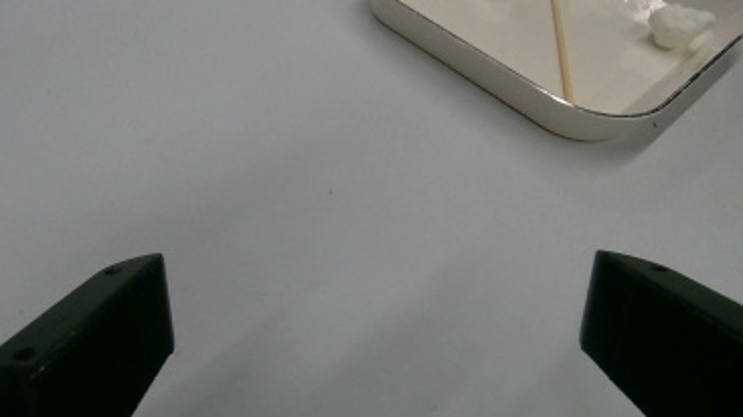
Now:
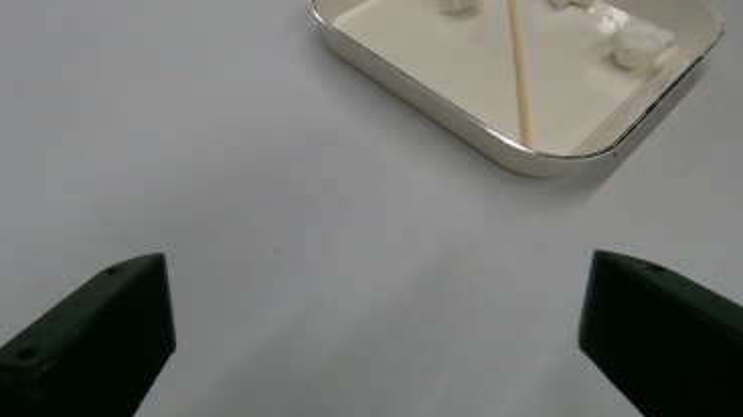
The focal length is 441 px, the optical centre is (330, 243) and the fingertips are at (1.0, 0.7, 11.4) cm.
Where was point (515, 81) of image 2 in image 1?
[556, 54]
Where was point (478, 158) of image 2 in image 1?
[524, 122]
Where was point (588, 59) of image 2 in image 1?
[627, 39]
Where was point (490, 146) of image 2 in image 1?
[536, 106]
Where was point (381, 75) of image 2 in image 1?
[430, 40]
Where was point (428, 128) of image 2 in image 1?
[473, 91]
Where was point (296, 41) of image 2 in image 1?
[345, 10]
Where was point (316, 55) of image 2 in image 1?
[365, 24]
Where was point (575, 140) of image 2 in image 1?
[617, 107]
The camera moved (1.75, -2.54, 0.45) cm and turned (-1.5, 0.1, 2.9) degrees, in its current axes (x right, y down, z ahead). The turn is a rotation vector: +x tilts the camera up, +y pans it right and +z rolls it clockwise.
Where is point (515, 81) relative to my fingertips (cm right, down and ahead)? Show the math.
Match in image 1: (556, 54)
Lens distortion: small
With the camera's turn undone = (556, 54) rotated by (1.5, -0.1, -2.9) degrees = (547, 29)
Shift in y = 29 − 81 = -52 px
Pixels from centre = 29 − 243 = -214 px
Depth = (focal length × move down − pixels from centre × move ahead) / shift = (441 × (-2.54) − (-214) × 0.45) / (-52) = (-1120.14 − (-96.3)) / (-52) = -1023.84 / (-52) = 19.7 cm
Right of the camera = (x − centre x) × depth / focal length = (515 − 330) × 19.7 / 441 = 8.3 cm
Down from the camera = (y − centre y) × depth / focal length = (81 − 243) × 19.7 / 441 = -7.2 cm
From the fingertips = (right, down, depth) − fingertips = (8.3, -7.2, 19.7) − (1.0, 0.7, 11.4) = (7.3, -7.9, 8.3) cm
Between the fingers? no
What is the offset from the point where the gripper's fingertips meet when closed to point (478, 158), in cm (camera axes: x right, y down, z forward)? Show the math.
Match in image 1: (524, 122)
Lens distortion: small
With the camera's turn undone = (524, 122) rotated by (1.5, -0.1, -2.9) degrees = (518, 100)
Shift in y = 100 − 158 = -58 px
Pixels from centre = 100 − 243 = -143 px
Depth = (focal length × move down − pixels from centre × move ahead) / shift = (441 × (-2.54) − (-143) × 0.45) / (-58) = (-1120.14 − (-64.35)) / (-58) = -1055.79 / (-58) = 18.2 cm
Right of the camera = (x − centre x) × depth / focal length = (478 − 330) × 18.2 / 441 = 6.1 cm
Down from the camera = (y − centre y) × depth / focal length = (158 − 243) × 18.2 / 441 = -3.5 cm
From the fingertips = (right, down, depth) − fingertips = (6.1, -3.5, 18.2) − (1.0, 0.7, 11.4) = (5.1, -4.2, 6.8) cm
Between the fingers? no
